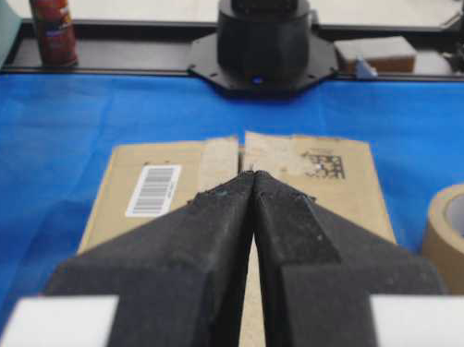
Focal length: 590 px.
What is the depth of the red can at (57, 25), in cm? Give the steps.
True span ≈ 4.7 cm
Edge pixels: (35, 30), (71, 23)
Span in pixels = √((71 − 35)² + (30 − 23)²) = 37 px
Distance from the camera = focal length × true span ÷ span in pixels = 590 × 4.7 ÷ 37 = 74.9 cm
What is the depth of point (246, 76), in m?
0.743
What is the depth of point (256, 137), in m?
0.463
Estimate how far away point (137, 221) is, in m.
0.374
